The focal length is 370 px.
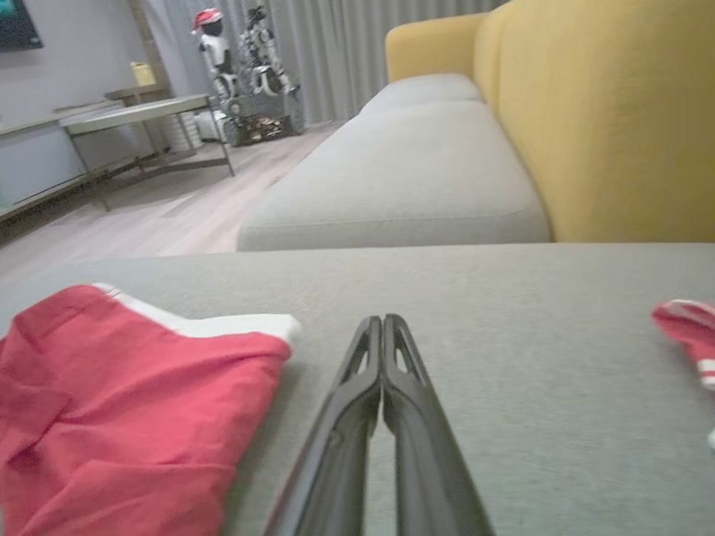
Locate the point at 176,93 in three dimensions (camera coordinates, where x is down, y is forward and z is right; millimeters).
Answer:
(-1559, 3470, -1619)

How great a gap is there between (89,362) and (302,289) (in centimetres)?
18.5

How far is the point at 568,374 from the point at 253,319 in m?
0.214

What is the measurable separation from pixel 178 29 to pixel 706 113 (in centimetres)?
427.0

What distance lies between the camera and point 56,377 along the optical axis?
21.3cm

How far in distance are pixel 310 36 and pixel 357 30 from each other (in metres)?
0.422

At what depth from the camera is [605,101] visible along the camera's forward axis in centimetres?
44.5

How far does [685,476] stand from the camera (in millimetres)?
161

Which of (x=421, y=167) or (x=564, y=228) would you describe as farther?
(x=421, y=167)

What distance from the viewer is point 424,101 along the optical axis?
158.1cm

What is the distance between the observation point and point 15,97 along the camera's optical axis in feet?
7.329

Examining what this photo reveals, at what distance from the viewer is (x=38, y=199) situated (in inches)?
82.21

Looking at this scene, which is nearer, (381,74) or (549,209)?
(549,209)

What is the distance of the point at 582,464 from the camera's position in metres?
0.175

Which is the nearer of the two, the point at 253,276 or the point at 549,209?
the point at 253,276

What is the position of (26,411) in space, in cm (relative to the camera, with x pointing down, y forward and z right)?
(7.5, 18.9, -17.3)

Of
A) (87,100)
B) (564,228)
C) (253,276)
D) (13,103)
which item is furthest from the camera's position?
(87,100)

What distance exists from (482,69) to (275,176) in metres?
1.263

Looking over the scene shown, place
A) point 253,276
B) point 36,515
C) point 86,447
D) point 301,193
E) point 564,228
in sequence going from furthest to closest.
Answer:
point 301,193, point 564,228, point 253,276, point 86,447, point 36,515

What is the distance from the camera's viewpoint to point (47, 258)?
1.656 metres

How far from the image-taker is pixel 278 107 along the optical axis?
333.6 centimetres

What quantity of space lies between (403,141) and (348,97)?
304.9cm

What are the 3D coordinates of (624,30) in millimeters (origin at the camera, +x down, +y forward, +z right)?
(-273, 411, 305)
